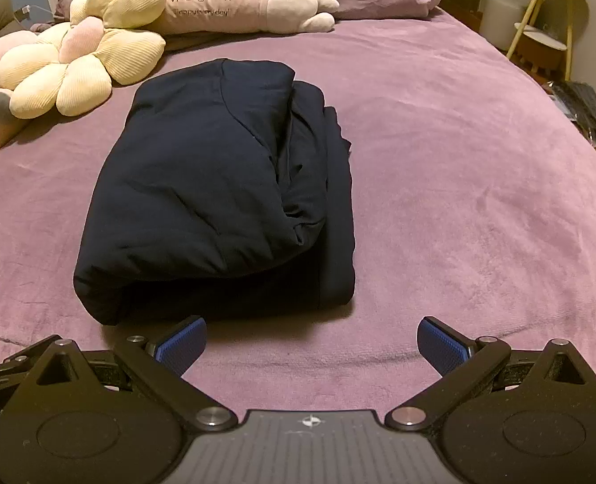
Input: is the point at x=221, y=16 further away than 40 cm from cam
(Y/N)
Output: Y
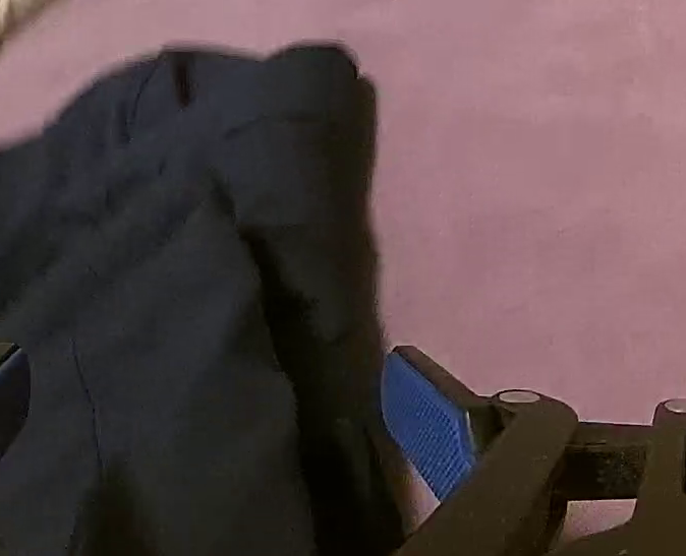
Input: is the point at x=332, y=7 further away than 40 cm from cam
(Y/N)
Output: N
